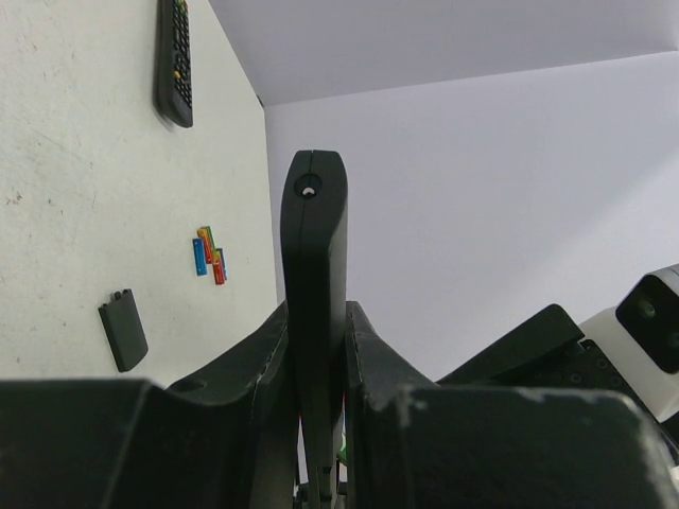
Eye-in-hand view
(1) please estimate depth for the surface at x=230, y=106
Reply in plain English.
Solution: Maybe 68.9 centimeters.
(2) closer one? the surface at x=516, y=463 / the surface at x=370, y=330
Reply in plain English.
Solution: Pretty sure it's the surface at x=516, y=463.
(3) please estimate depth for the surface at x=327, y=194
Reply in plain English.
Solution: That's 8.4 centimeters.
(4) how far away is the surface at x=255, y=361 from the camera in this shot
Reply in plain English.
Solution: That's 8.9 centimeters.
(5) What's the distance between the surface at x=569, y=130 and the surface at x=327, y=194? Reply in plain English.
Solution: About 96.7 centimeters apart.
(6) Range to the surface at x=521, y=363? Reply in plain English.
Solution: About 21.6 centimeters from the camera.
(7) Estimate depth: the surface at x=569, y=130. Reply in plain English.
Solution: It's about 87.5 centimeters away.
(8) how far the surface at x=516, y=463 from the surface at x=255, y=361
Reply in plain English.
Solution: About 6.6 centimeters apart.
